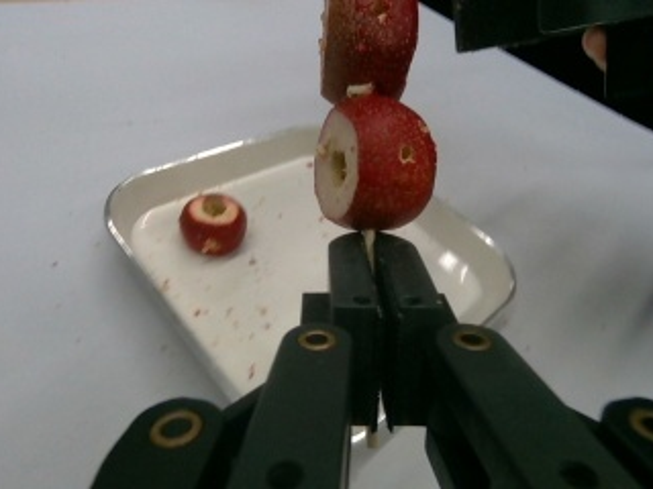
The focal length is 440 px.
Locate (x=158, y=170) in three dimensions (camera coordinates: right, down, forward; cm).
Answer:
(-7.9, -3.5, 20.7)

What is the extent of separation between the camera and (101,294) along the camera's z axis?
177 mm

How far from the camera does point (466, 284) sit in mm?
224

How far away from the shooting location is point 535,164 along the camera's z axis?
335mm

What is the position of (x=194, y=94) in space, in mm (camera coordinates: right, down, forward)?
(-88, -101, 296)

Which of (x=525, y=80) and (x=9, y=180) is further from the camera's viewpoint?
(x=525, y=80)

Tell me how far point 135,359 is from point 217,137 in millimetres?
151

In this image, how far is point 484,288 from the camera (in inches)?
8.73

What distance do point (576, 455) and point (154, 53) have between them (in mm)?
354

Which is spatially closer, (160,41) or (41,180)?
(41,180)

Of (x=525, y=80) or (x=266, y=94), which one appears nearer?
(x=266, y=94)

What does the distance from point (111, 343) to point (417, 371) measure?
0.434 ft

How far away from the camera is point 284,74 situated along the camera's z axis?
1.136 feet

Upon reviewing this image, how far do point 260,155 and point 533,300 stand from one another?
165 mm

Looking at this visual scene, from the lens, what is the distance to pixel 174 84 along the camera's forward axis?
29.9 cm

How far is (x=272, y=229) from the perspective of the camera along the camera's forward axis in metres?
0.219

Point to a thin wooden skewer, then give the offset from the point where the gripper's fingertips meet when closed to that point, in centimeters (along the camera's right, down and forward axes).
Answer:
(366, 237), offset (0.0, -0.9, -2.0)

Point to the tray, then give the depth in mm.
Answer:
[143,192], 205 mm

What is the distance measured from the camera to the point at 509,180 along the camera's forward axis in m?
0.310
